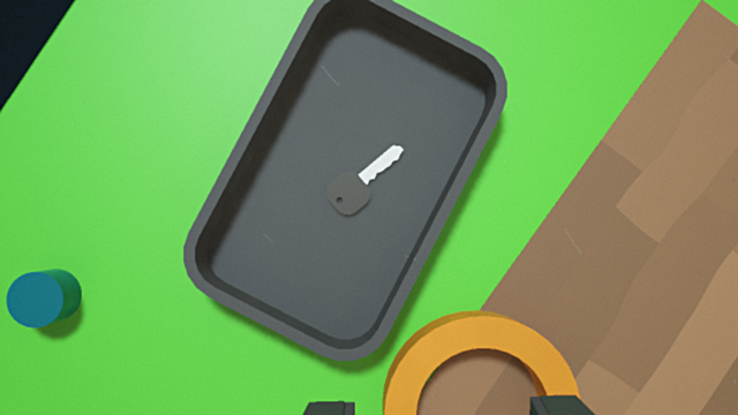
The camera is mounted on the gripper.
[request] How far is the tray seen at x=330, y=129 from where the picture was taken?
[reply] It's roughly 36.8 cm from the lens.
[request] What distance is the key seen at x=356, y=183 from the camera at?
[reply] That's 36.4 cm.
[request] If I'm looking through this camera, how far away is the cylinder seen at x=43, y=297?
[reply] I'd estimate 33.9 cm.
[request] Find the distance between the surface at x=159, y=412 and the camera.
[reply] Estimated at 36.2 cm.
[request] How far is the surface at x=504, y=27 from where the picture was taken?
[reply] Approximately 37.6 cm.
